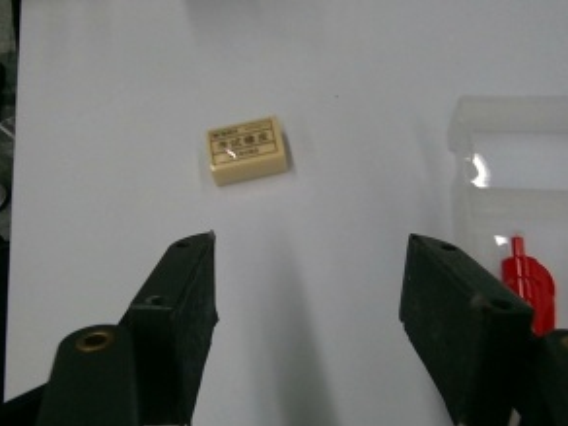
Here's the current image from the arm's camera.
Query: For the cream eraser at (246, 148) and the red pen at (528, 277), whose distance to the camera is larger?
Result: cream eraser
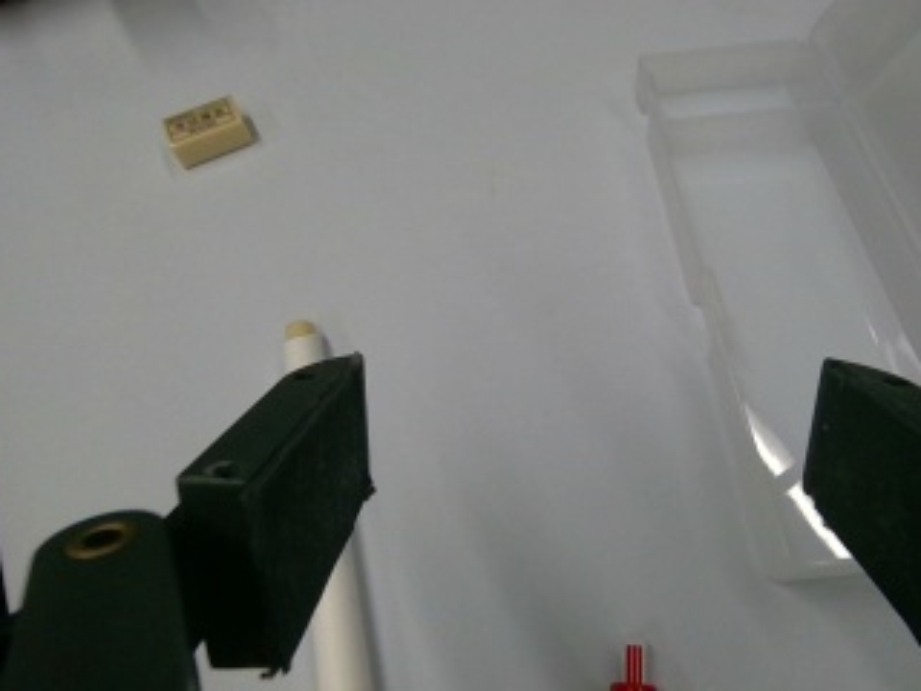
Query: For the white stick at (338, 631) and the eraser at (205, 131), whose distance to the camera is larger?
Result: eraser
